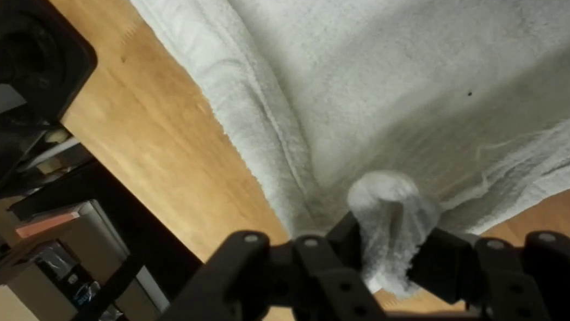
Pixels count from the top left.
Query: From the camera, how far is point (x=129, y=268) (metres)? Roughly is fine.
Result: 0.97
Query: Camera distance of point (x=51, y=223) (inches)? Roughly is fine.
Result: 38
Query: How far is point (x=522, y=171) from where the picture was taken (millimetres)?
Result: 175
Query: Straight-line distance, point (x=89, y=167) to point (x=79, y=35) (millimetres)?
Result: 841
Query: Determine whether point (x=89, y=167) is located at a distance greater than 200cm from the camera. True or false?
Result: false
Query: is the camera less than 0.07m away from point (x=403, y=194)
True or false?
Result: false
